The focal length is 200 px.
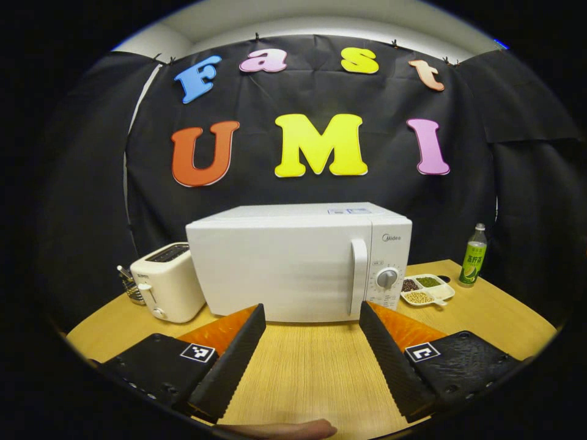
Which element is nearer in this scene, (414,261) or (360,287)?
(360,287)

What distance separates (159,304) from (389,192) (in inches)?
30.71

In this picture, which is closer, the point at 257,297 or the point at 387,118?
the point at 257,297

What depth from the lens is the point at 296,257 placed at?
0.994ft

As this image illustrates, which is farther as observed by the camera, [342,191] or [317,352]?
[342,191]

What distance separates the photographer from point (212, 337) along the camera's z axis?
0.091m

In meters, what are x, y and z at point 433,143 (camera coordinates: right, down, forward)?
(0.548, -0.358, 0.579)

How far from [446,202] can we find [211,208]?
0.926 meters

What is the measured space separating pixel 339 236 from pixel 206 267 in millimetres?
244

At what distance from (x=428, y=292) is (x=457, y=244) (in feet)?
1.482

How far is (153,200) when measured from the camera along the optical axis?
68.0cm

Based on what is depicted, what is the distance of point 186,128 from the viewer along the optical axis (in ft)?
2.127

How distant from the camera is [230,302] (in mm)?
342

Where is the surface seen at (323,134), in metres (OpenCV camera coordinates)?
(0.102, -0.360, 0.657)

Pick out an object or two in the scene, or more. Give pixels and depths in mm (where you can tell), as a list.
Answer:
- wooden worktop (306, 373)
- cream toaster (166, 289): 302 mm
- microwave oven (299, 263): 305 mm
- green drink bottle (472, 255): 338 mm

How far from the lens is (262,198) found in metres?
0.702

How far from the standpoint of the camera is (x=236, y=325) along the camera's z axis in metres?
0.111

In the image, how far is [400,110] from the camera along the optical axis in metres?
0.592
